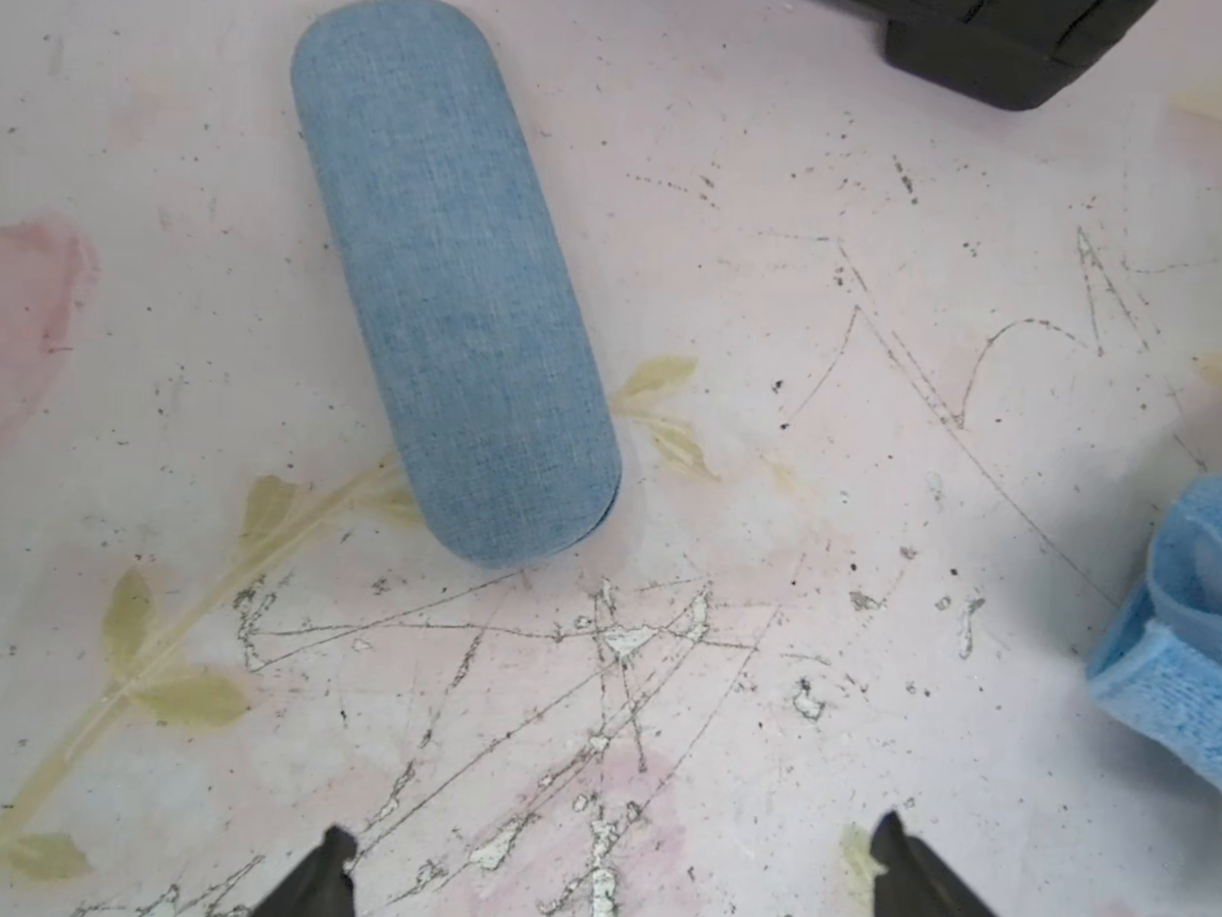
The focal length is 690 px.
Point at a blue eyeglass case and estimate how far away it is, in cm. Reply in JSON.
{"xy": [457, 277], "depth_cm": 18.6}
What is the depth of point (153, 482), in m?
0.200
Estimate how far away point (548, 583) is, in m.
0.218
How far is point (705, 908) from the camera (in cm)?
21.3
